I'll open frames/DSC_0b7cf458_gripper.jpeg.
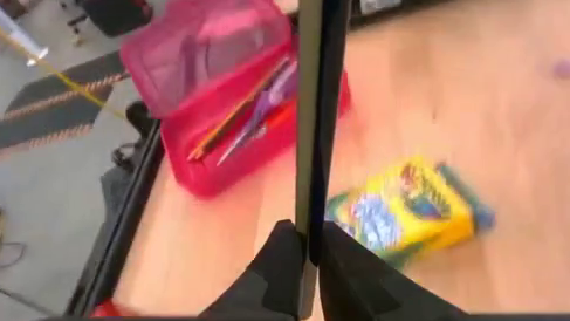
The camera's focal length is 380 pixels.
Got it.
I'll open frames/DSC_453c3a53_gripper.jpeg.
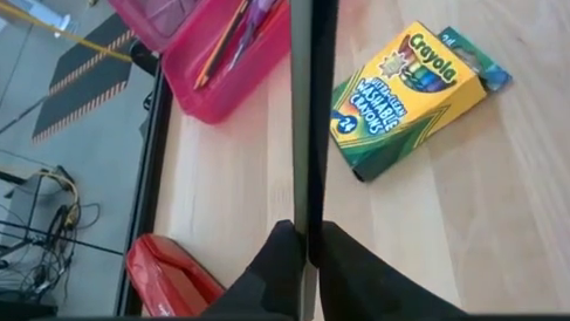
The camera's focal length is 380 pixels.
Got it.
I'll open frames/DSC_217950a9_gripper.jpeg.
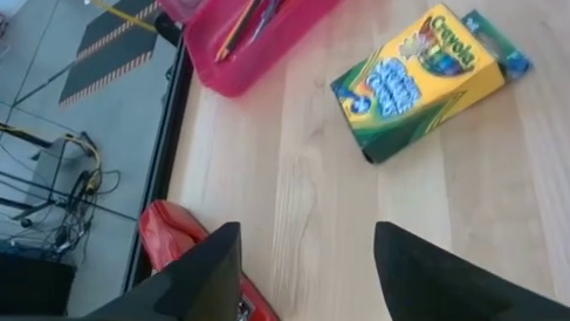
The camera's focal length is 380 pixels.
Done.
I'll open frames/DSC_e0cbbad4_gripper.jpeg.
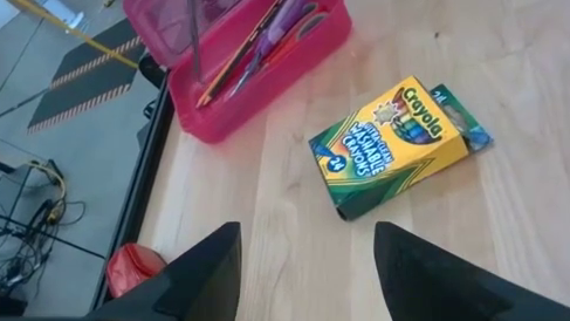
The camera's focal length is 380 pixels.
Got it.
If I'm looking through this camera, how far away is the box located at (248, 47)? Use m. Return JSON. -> {"value_m": 0.45}
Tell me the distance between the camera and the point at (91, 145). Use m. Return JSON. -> {"value_m": 2.50}
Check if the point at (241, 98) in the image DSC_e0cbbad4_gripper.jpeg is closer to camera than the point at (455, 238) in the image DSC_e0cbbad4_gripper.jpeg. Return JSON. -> {"value": false}
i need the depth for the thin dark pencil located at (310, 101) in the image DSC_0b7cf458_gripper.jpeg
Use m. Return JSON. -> {"value_m": 0.07}
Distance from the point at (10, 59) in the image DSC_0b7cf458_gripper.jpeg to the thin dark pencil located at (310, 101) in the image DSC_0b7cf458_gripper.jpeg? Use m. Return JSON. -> {"value_m": 5.36}
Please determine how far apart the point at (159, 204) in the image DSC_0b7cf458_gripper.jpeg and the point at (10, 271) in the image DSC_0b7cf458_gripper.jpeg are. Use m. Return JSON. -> {"value_m": 2.00}
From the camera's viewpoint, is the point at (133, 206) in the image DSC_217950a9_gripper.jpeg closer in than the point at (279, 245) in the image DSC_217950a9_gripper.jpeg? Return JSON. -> {"value": false}
